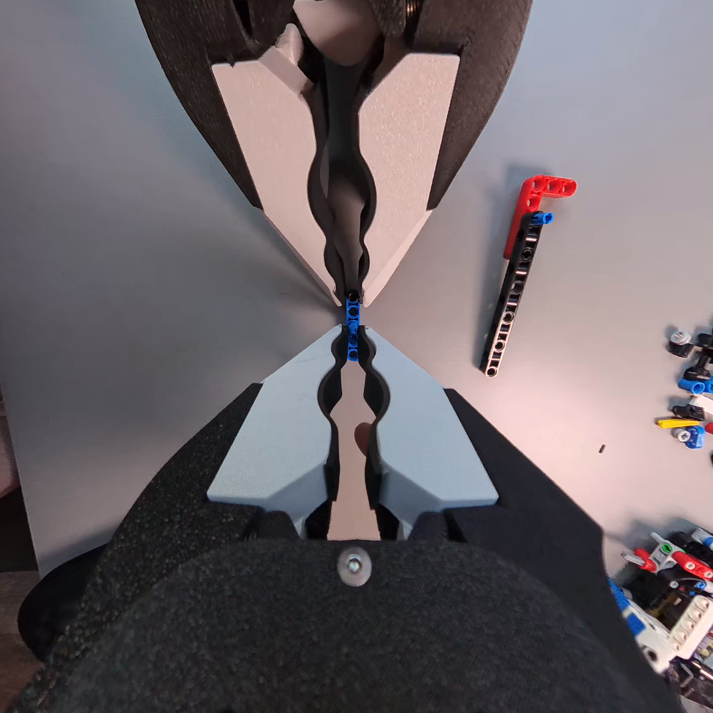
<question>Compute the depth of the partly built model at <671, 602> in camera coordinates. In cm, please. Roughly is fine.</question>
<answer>About 20cm.</answer>
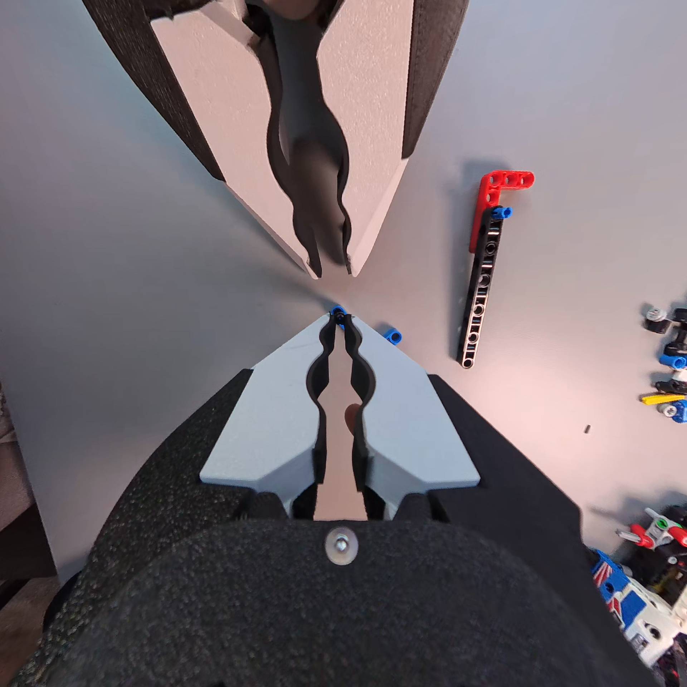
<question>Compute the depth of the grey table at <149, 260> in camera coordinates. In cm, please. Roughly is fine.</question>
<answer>About 16cm.</answer>
